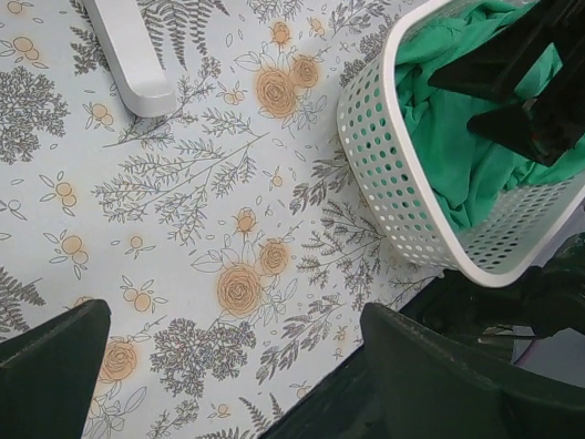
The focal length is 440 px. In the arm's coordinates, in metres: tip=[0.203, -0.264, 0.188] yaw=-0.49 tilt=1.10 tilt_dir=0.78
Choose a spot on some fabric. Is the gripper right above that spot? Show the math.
Fabric: pixel (467, 166)
Spot straight below the gripper: (110, 314)
Error right in the image ≈ 0.320 m
Error up in the image ≈ 0.147 m
Image right, in the arm's axes = (cos(yaw), sin(yaw)) = (cos(-0.49), sin(-0.49)) = (0.882, -0.471)
Image up, in the arm's axes = (-sin(yaw), cos(yaw)) = (0.471, 0.882)
Move = error right × image right + error up × image up = 0.320 × (0.882, -0.471) + 0.147 × (0.471, 0.882) = (0.351, -0.021) m
Goal = tip + move = (0.203, -0.264) + (0.351, -0.021) = (0.554, -0.285) m
Distance to move = √(0.351² + (-0.021)²) = 0.352 m
Lined up (within 0.02 m)? 0.352 ≥ 0.02, so no
